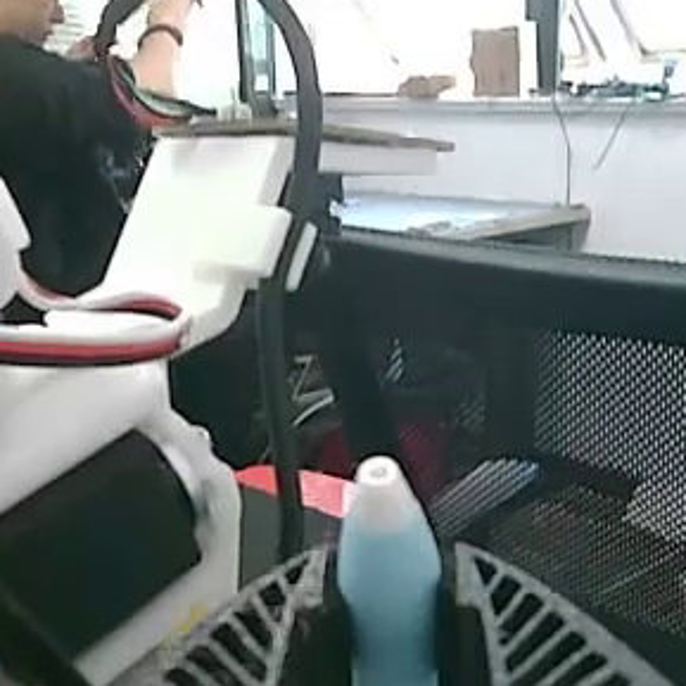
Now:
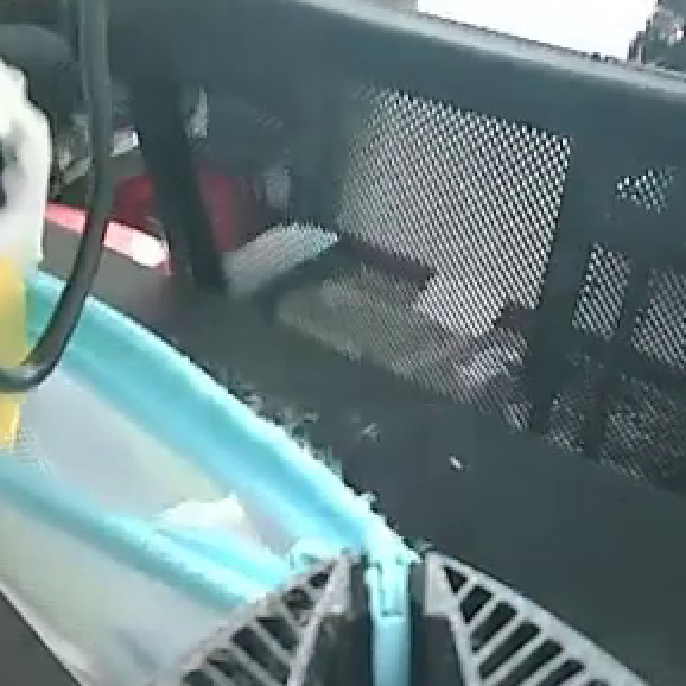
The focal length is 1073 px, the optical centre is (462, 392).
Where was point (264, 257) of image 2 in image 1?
[467, 496]
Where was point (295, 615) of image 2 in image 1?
on the gripper
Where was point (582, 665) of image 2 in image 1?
on the gripper
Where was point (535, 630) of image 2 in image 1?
on the gripper
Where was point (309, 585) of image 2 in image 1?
on the gripper
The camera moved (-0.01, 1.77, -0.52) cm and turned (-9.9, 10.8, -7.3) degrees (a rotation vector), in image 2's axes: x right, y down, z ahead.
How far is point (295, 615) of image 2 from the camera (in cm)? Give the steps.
In image 1: it moves with the camera, so can't triangulate
Depth by eye ≈ 11.6 cm
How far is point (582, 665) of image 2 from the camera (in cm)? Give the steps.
In image 1: it moves with the camera, so can't triangulate
Depth by eye ≈ 10.6 cm
